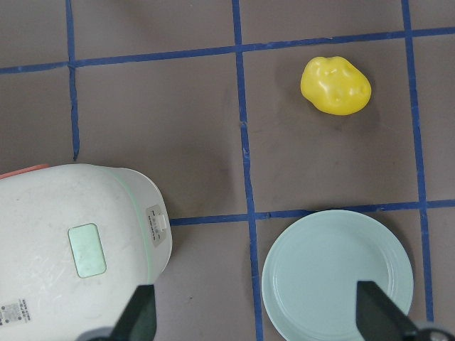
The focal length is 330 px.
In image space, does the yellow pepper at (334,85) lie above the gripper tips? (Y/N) Y.
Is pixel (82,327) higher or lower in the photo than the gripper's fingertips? Lower.
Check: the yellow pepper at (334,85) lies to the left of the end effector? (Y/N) N.
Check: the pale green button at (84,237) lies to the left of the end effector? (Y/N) Y.
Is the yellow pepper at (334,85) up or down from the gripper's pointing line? Up.
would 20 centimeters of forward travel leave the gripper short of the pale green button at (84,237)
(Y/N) N.
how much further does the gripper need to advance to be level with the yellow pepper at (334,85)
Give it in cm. 27.2 centimeters.
